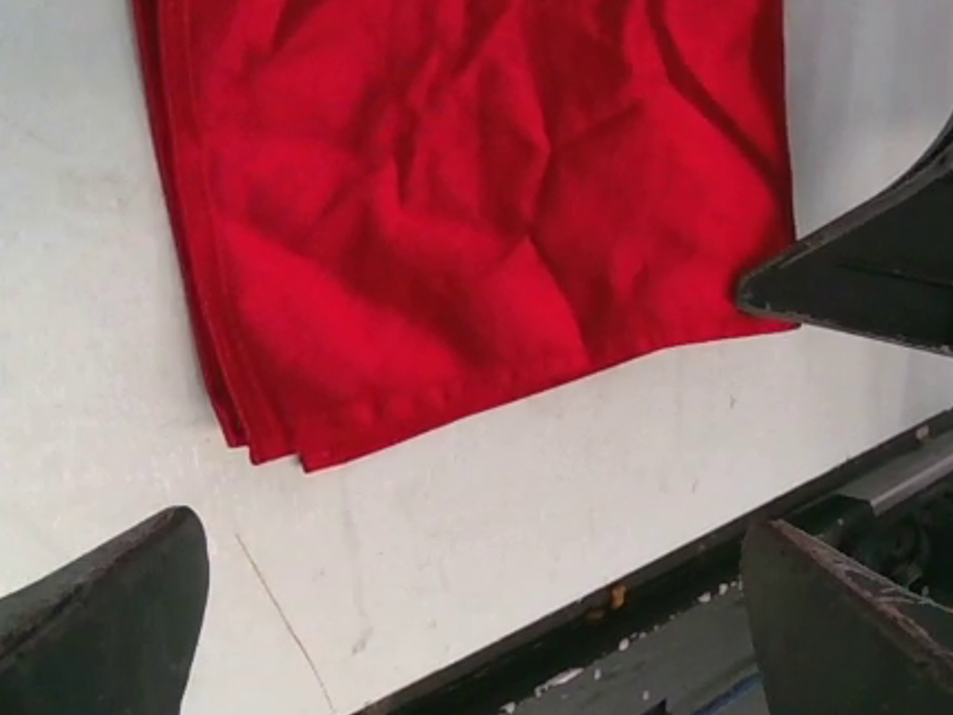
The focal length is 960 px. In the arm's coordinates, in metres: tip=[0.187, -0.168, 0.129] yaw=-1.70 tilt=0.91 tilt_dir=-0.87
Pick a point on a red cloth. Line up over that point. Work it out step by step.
Red cloth: at (468, 65)
Where the gripper would land: (149, 405)
Offset right in the picture ≈ 0.103 m
Offset up in the picture ≈ 0.087 m
Picture right, in the arm's axes = (cos(yaw), sin(yaw)) = (cos(-1.70), sin(-1.70)) = (-0.129, -0.992)
Picture up, in the arm's axes = (-sin(yaw), cos(yaw)) = (0.992, -0.129)
Move = offset right × picture right + offset up × picture up = 0.103 × (-0.129, -0.992) + 0.087 × (0.992, -0.129) = (0.073, -0.113) m
Target = tip + move = (0.187, -0.168) + (0.073, -0.113) = (0.260, -0.281) m
Length of the move = √(0.073² + (-0.113)²) = 0.135 m
Lined up before moving (within 0.02 m)? 0.135 ≥ 0.02, so no
